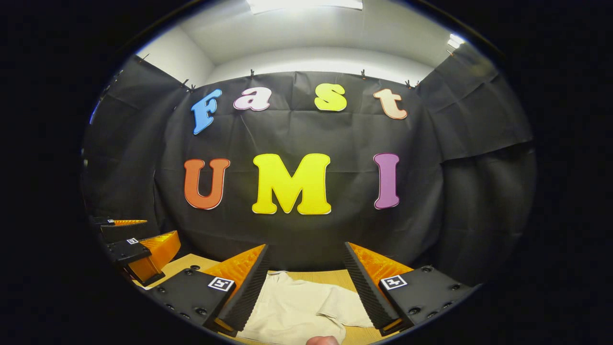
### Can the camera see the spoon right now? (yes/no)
No

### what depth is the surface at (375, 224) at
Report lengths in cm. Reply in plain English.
The surface at (375, 224) sits about 68.2 centimetres away.

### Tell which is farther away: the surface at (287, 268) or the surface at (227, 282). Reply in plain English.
Looks like the surface at (287, 268).

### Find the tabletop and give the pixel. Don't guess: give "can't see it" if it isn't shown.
(316, 277)

